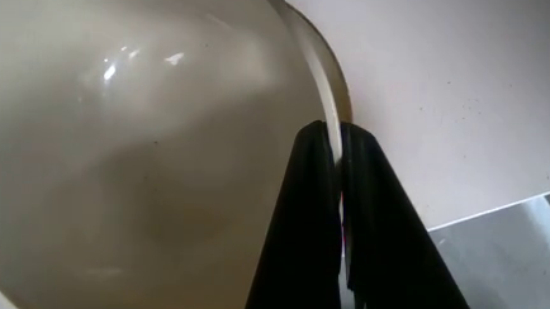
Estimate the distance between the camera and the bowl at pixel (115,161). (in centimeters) 20.5
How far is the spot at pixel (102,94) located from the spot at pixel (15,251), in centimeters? 7.7
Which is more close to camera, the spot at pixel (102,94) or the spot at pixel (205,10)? spot at pixel (205,10)
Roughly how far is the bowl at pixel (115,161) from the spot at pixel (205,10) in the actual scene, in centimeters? 8.6
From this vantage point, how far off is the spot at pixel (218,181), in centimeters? 20.1
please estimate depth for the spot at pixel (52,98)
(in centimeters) 19.2
